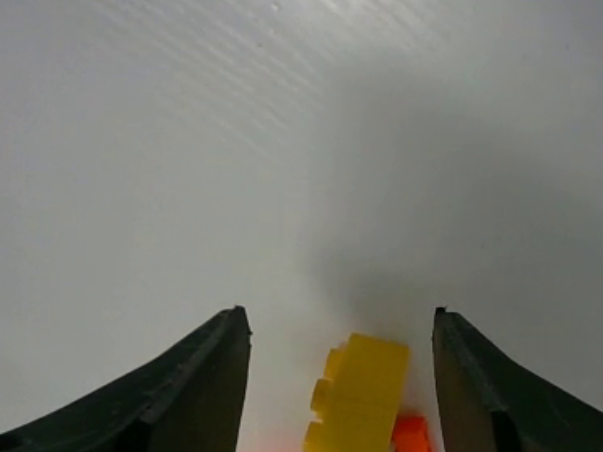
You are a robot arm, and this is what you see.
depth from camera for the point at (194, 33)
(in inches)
6.9 in
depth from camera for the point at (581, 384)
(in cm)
18.3 cm
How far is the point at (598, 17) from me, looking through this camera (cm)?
14.6 cm
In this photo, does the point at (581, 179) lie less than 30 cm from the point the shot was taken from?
yes
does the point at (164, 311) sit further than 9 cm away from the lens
yes
